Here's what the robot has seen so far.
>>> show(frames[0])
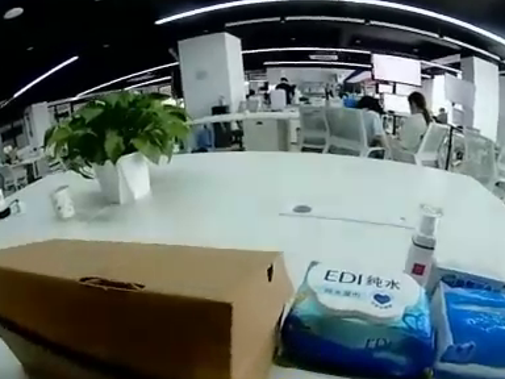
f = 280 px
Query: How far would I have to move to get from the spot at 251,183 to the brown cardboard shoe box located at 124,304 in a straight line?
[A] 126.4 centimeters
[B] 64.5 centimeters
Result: B
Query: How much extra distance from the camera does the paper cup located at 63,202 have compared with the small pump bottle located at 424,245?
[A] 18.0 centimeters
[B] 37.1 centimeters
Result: B
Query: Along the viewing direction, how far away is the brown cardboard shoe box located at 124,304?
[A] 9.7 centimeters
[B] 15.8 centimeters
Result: A
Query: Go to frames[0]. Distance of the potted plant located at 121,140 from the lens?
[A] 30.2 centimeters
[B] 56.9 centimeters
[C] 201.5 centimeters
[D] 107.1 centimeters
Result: B
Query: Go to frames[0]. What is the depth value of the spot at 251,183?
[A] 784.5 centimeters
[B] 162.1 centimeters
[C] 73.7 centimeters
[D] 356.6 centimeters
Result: C
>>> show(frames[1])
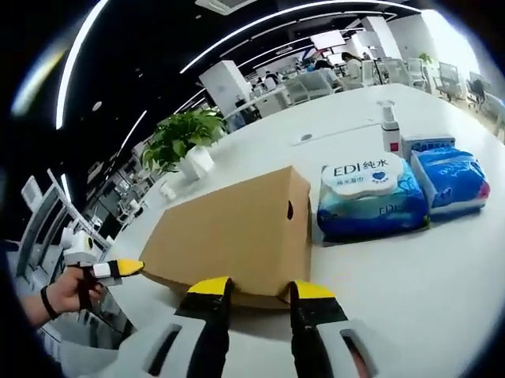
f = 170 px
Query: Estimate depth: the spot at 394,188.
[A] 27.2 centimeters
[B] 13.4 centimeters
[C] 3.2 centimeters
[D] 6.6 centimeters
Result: B
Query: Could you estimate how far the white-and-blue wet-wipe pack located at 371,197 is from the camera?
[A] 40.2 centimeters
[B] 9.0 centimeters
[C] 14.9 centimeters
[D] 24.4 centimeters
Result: C
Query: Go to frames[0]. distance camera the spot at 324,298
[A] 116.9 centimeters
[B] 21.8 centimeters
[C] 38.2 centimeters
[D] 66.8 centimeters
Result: B
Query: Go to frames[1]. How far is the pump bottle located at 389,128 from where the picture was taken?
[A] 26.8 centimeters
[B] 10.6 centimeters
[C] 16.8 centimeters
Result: C
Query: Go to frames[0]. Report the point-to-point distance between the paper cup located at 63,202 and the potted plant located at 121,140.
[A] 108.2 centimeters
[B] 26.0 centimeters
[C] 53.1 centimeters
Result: B
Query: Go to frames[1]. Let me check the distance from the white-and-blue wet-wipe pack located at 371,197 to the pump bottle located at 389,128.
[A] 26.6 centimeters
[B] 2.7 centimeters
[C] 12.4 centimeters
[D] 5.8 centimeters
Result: C
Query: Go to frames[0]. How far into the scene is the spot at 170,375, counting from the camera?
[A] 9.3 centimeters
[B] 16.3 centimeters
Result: A
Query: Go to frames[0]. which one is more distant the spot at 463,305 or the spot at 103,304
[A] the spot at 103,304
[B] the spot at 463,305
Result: B
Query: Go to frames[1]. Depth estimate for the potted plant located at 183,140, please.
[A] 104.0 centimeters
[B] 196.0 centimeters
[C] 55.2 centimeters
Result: C
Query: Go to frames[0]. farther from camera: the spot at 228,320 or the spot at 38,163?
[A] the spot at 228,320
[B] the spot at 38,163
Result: B
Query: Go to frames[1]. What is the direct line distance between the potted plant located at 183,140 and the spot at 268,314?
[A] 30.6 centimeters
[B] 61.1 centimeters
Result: B
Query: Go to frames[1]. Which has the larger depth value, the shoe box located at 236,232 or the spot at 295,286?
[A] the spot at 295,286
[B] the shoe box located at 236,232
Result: B
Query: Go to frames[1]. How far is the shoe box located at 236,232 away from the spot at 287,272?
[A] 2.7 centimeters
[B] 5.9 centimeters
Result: B
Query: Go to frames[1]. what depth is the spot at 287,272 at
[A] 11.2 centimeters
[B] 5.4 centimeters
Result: A
